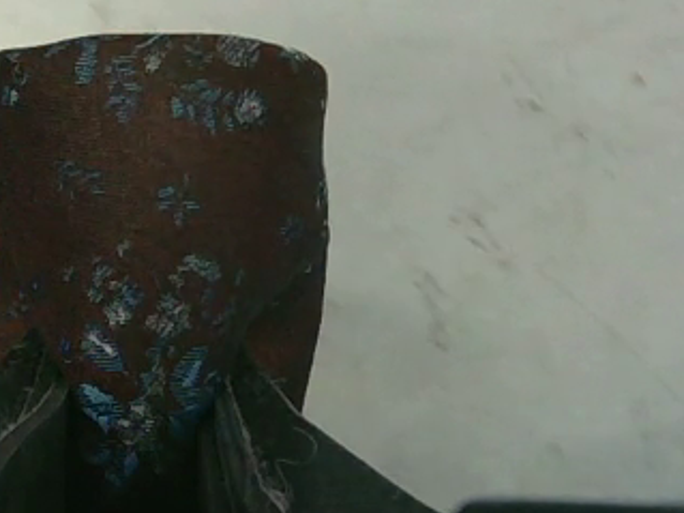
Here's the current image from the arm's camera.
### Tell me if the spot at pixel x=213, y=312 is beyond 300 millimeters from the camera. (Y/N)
N

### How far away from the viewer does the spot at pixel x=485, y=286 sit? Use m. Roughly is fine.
about 0.36 meters

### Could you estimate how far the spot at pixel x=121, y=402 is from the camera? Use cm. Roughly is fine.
about 12 centimeters

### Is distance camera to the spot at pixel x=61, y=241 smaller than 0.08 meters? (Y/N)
N

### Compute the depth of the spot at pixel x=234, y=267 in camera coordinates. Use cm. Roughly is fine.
about 12 centimeters

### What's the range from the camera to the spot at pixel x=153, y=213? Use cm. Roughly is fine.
about 12 centimeters

